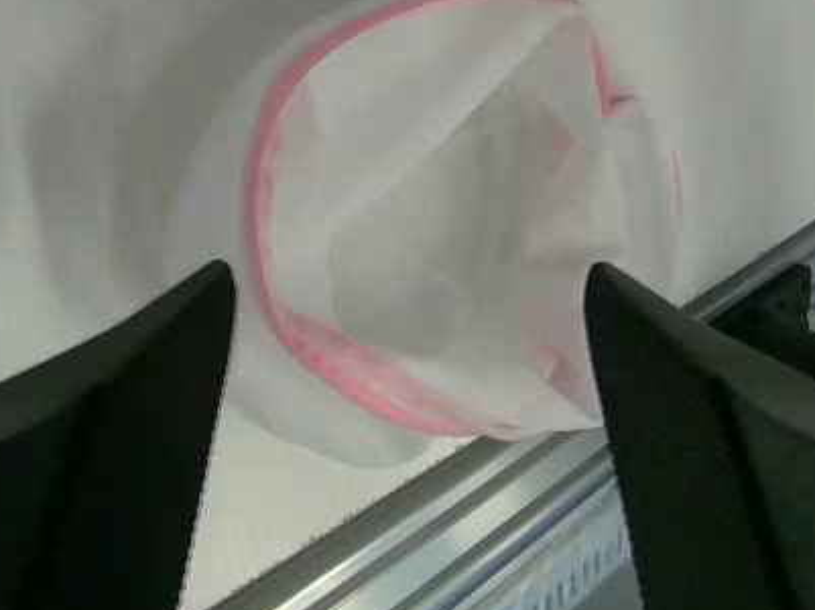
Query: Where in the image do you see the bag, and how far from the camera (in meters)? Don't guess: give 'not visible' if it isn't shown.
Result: <403, 367>, 0.217 meters
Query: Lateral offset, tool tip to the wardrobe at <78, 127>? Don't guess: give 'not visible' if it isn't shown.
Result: not visible
